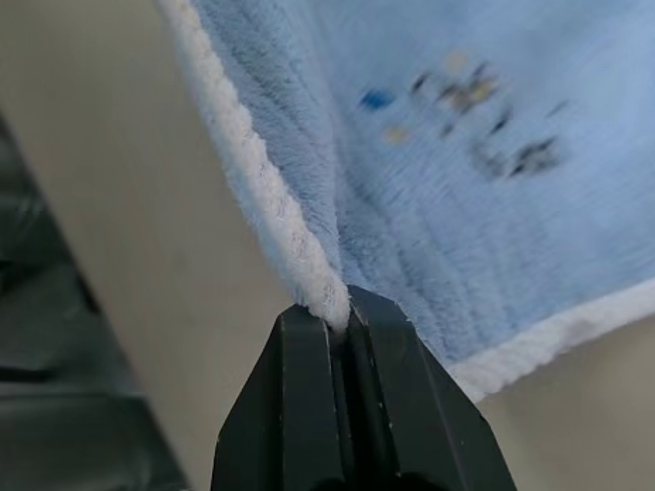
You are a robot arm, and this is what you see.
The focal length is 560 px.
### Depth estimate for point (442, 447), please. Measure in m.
0.061 m.

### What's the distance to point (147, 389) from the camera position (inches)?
6.6 in.

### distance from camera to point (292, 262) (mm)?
86 mm.

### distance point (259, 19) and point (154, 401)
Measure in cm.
11.3 cm.

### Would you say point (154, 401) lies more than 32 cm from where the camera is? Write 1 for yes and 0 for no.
0

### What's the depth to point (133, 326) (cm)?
17.4 cm.

